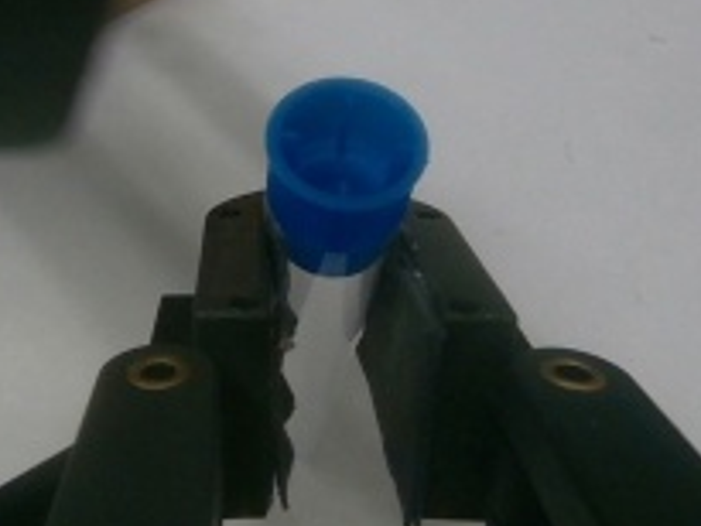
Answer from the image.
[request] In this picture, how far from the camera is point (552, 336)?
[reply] Point (552, 336) sits about 0.221 m away.
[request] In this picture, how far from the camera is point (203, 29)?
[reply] Point (203, 29) sits about 0.264 m away.
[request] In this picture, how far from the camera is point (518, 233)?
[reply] Point (518, 233) sits about 0.237 m away.
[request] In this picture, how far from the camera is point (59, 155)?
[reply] Point (59, 155) sits about 0.229 m away.
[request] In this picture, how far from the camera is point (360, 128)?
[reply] Point (360, 128) sits about 0.067 m away.
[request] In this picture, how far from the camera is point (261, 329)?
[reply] Point (261, 329) sits about 0.074 m away.
